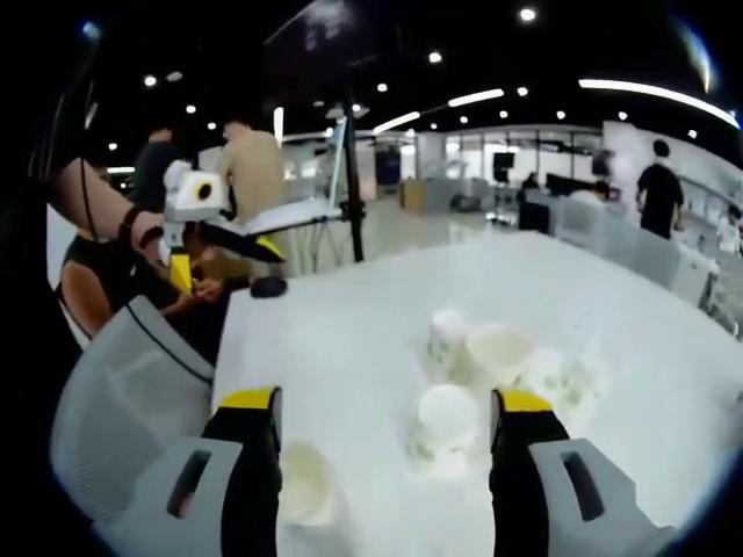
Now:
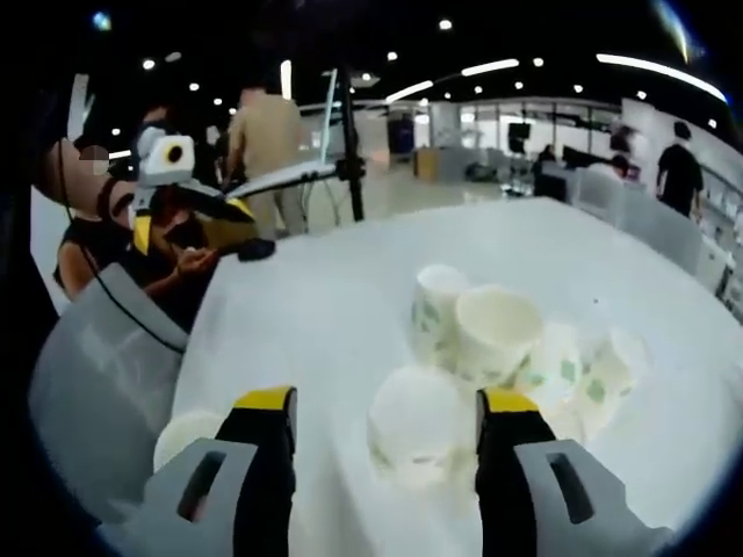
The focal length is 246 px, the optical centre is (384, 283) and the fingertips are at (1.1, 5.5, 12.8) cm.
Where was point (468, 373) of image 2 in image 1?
[476, 392]
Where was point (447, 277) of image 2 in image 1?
[456, 318]
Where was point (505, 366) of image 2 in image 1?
[507, 386]
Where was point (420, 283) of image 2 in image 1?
[435, 324]
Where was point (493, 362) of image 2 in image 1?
[498, 383]
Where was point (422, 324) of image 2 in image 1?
[437, 357]
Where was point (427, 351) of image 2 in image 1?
[440, 377]
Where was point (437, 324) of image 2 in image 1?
[448, 355]
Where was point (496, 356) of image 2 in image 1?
[500, 379]
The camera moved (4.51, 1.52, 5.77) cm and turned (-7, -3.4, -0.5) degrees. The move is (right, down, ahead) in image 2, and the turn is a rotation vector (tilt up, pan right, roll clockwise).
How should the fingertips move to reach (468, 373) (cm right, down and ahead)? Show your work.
Same point in image 1: (476, 392)
Lens distortion: too large to triangulate
Estimated depth ≈ 18.9 cm
Right of the camera ≈ 7.1 cm
Down from the camera ≈ 7.6 cm
Offset = (right, down, depth) - fingertips = (7.1, 7.6, 18.9) - (1.1, 5.5, 12.8) = (6.0, 2.1, 6.1) cm
Between the fingers? no
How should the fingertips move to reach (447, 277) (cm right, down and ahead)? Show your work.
Same point in image 1: (456, 318)
Lens distortion: too large to triangulate
Estimated depth ≈ 22.0 cm
Right of the camera ≈ 5.8 cm
Down from the camera ≈ -0.5 cm
Offset = (right, down, depth) - fingertips = (5.8, -0.5, 22.0) - (1.1, 5.5, 12.8) = (4.7, -6.0, 9.2) cm
Between the fingers? no
